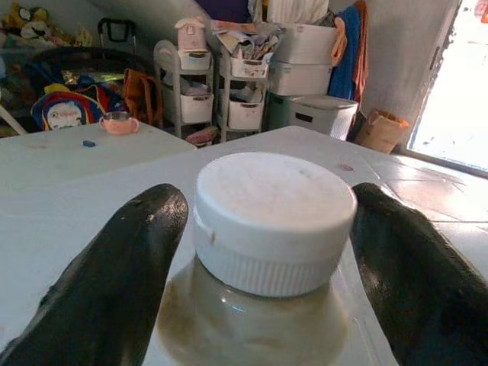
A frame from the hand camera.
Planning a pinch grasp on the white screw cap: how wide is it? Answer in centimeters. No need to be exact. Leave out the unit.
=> 3
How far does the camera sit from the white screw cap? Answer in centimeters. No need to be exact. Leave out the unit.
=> 6
